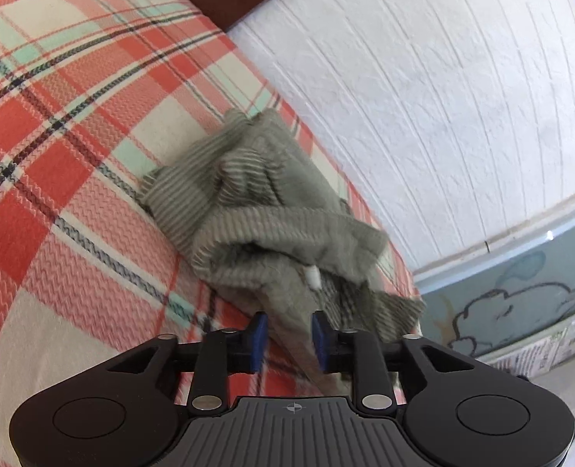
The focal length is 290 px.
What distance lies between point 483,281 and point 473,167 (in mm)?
457

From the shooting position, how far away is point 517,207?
0.62m

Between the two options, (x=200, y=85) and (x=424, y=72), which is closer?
(x=200, y=85)

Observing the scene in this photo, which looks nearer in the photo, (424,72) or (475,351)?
(424,72)

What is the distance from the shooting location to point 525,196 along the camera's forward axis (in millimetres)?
592

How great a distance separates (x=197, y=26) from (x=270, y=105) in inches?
6.81

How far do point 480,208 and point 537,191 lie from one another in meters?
0.20

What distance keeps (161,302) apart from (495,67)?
664mm

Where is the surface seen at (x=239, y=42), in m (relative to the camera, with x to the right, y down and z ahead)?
(-0.088, -0.349, 0.439)

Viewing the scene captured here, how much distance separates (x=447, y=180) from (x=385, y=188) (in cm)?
15.7

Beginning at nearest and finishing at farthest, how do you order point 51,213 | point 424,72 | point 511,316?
point 51,213, point 424,72, point 511,316

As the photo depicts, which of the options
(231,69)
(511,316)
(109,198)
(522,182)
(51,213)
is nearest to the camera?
(51,213)

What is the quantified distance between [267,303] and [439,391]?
0.420 ft

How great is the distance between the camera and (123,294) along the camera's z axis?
0.443 feet

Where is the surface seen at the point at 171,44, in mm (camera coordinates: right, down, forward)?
(-134, -221, 264)

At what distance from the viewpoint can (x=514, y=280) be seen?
0.79m

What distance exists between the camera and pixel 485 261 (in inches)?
28.61

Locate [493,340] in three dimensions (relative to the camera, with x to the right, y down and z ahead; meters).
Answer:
(1.039, 0.522, 1.112)

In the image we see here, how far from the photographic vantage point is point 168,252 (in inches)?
6.86

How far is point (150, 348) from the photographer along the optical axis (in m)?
0.08

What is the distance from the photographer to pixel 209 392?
63mm

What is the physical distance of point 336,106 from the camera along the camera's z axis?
1.703ft

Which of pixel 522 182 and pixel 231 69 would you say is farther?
pixel 522 182
